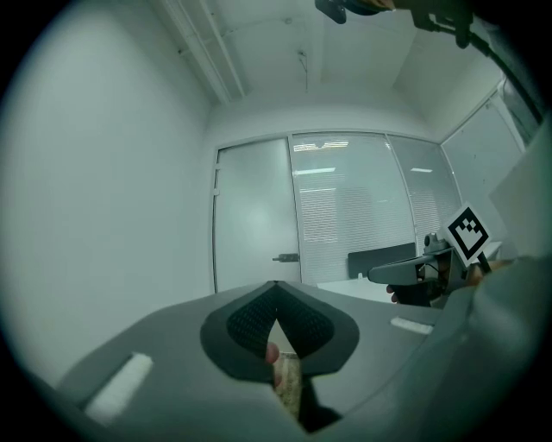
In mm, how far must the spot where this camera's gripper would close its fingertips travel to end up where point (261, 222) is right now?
1085

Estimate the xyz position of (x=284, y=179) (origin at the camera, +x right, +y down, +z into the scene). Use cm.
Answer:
(8.0, -38.0, 122.0)

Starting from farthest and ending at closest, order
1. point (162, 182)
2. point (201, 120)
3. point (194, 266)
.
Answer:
point (201, 120) > point (194, 266) > point (162, 182)

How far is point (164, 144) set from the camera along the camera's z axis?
0.847 meters

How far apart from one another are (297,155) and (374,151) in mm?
860

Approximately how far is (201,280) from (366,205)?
1796mm

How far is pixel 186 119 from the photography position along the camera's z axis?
108.6 cm

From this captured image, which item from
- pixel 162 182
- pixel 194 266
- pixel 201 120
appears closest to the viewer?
pixel 162 182

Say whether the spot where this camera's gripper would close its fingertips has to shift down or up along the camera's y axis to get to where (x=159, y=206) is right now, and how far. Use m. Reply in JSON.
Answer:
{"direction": "up", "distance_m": 0.146}

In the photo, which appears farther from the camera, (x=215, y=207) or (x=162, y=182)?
(x=215, y=207)

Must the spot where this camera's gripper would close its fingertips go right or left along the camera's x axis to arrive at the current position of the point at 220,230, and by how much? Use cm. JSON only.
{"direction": "left", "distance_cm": 56.8}

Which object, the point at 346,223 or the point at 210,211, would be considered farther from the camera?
the point at 210,211

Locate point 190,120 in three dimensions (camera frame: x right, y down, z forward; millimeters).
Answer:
(-1015, -1160, 1144)

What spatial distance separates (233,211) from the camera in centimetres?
124.7

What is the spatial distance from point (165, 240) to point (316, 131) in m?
1.790

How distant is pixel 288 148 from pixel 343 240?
1.071 metres

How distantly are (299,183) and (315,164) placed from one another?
26.0cm

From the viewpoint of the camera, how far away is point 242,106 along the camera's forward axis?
4.833ft

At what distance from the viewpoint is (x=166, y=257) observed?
831mm

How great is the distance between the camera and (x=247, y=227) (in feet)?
3.935

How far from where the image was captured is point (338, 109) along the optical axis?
4.079 feet

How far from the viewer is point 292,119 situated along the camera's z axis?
1.304 metres

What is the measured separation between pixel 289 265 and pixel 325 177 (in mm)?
884

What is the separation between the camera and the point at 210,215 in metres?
1.255

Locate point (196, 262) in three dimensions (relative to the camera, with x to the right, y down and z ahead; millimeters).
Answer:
(-837, 470, 1193)

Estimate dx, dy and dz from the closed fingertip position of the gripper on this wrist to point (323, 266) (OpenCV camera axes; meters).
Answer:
(0.401, 0.365, 0.937)
